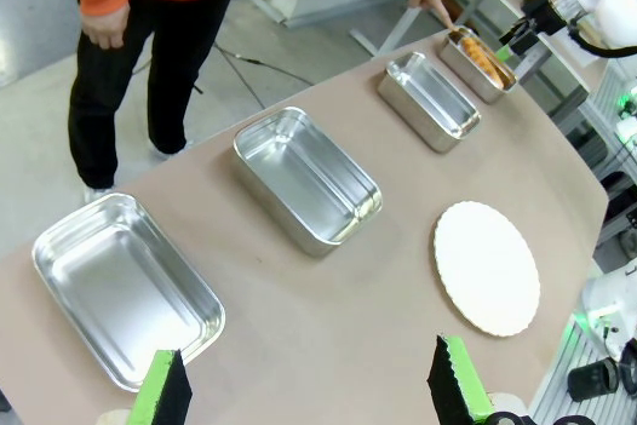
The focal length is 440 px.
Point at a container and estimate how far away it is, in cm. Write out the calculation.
Pixel: (315, 191)
Edges: (252, 124), (354, 232)
Size in pixels = √((354 − 252)² + (232 − 124)²) = 149 px
True size ≈ 18.9 cm
Distance = focal length × true size ÷ size in pixels = 440 × 18.9 ÷ 149 = 55.8 cm
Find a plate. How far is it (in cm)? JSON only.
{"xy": [487, 268], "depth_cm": 63.3}
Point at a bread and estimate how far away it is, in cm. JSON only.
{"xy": [471, 46], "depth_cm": 85.7}
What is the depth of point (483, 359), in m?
0.57
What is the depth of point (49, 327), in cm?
40.2
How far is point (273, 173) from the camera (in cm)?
58.1
